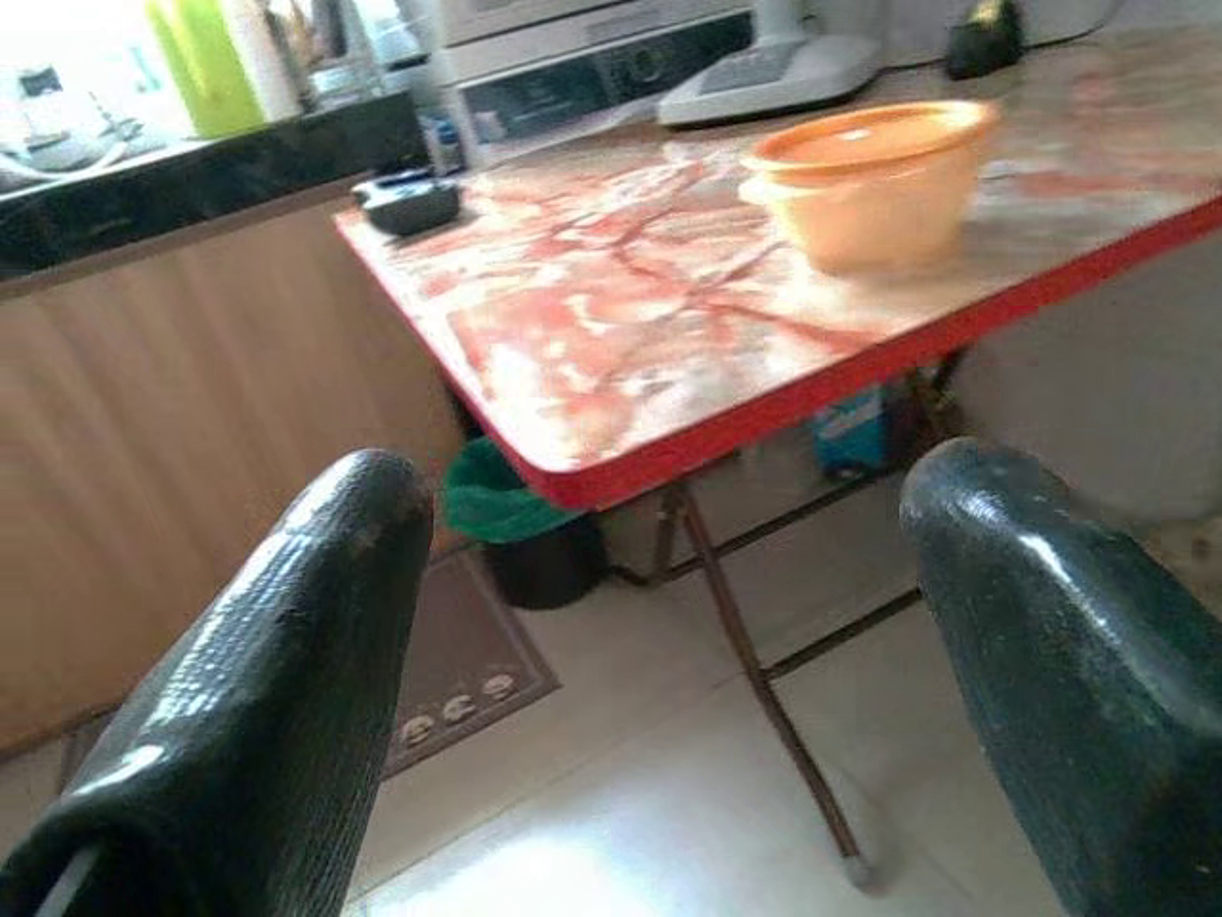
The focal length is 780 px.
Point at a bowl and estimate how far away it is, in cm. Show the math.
Location: (869, 176)
Opposite edges: (745, 200), (975, 179)
Size in pixels = √((975 - 745)² + (200 - 179)²) = 231 px
Real size ≈ 11.1 cm
Distance = focal length · real size / size in pixels = 780 · 11.1 / 231 = 37.5 cm
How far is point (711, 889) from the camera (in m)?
0.85
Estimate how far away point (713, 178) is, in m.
0.66
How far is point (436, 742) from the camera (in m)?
1.11
